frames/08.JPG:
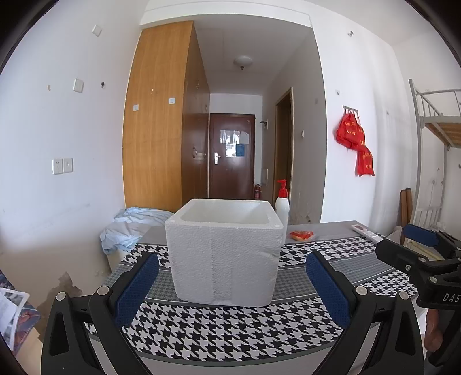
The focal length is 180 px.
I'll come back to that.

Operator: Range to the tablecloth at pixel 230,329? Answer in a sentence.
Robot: The distance from the camera to the tablecloth at pixel 230,329 is 23 centimetres.
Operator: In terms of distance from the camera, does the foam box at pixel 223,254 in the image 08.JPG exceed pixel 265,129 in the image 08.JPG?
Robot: No
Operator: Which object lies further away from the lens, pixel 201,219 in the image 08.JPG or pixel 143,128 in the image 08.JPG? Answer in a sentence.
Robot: Comparing pixel 201,219 in the image 08.JPG with pixel 143,128 in the image 08.JPG, the object at greater depth is pixel 143,128 in the image 08.JPG.
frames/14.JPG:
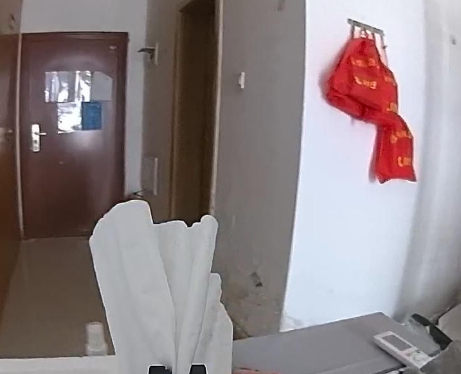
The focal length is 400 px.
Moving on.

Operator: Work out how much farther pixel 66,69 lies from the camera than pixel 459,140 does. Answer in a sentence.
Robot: Compared with pixel 459,140, pixel 66,69 is farther from the lens by 155 centimetres.
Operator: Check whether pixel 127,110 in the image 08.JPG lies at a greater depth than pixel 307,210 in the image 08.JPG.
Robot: No
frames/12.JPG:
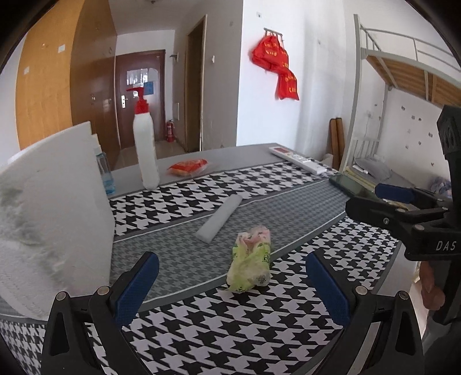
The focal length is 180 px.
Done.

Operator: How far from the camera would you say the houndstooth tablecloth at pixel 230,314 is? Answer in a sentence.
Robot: Relative to the camera, the houndstooth tablecloth at pixel 230,314 sits at a depth of 14 centimetres.
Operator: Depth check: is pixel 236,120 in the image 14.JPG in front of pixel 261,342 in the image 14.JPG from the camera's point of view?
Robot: No
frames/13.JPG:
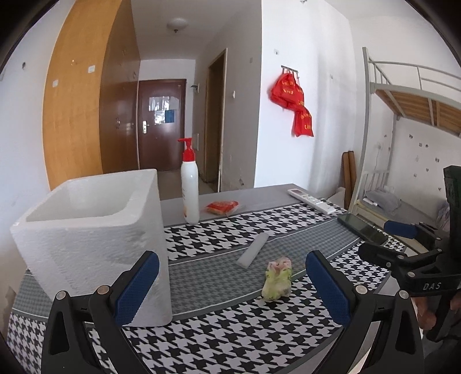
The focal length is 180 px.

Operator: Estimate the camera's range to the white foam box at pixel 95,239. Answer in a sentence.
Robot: From where the picture was taken, the white foam box at pixel 95,239 is about 11 centimetres away.
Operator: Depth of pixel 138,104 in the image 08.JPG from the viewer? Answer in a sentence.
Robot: The camera sees pixel 138,104 in the image 08.JPG at a depth of 128 centimetres.
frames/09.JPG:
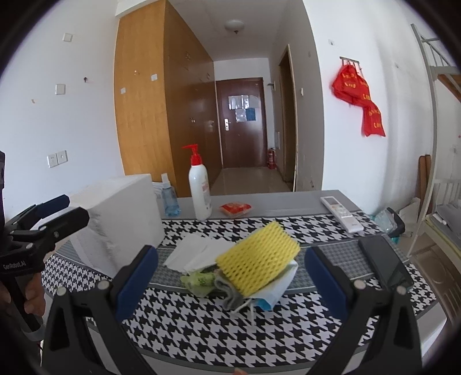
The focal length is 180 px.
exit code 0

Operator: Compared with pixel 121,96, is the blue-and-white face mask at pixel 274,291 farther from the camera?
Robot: No
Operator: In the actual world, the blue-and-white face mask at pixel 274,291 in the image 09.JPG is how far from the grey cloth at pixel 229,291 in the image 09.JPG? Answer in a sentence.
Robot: The vector from the blue-and-white face mask at pixel 274,291 in the image 09.JPG to the grey cloth at pixel 229,291 in the image 09.JPG has a length of 6 centimetres.
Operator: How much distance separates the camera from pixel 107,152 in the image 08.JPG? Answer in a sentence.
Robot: In camera coordinates, pixel 107,152 in the image 08.JPG has a depth of 113 centimetres.
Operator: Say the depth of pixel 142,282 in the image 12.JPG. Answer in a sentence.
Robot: Pixel 142,282 in the image 12.JPG sits 8 centimetres from the camera.
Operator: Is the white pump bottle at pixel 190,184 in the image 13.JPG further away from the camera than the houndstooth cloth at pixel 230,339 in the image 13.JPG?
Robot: Yes
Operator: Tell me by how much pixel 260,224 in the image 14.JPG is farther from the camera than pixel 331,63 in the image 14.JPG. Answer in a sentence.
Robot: The front-to-back separation from pixel 331,63 in the image 14.JPG back to pixel 260,224 in the image 14.JPG is 28 centimetres.
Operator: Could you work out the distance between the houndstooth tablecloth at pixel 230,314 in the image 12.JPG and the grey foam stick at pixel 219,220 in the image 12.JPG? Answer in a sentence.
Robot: Measured point to point, the houndstooth tablecloth at pixel 230,314 in the image 12.JPG and the grey foam stick at pixel 219,220 in the image 12.JPG are 13 centimetres apart.
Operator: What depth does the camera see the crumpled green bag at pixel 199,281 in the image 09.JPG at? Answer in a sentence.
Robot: From the lens, the crumpled green bag at pixel 199,281 in the image 09.JPG is about 23 centimetres away.
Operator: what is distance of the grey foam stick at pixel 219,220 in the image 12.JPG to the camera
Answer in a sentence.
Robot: From the lens, the grey foam stick at pixel 219,220 in the image 12.JPG is about 24 centimetres away.
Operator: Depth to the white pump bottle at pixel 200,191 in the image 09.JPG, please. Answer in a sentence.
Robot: The white pump bottle at pixel 200,191 in the image 09.JPG has a depth from the camera of 44 centimetres.
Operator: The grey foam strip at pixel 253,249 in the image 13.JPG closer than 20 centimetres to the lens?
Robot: No
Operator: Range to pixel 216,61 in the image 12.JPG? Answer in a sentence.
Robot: The z-distance from the camera to pixel 216,61 in the image 12.JPG is 132 centimetres.
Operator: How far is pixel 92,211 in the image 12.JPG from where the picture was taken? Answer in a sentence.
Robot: The distance between the lens and pixel 92,211 in the image 12.JPG is 15 centimetres.
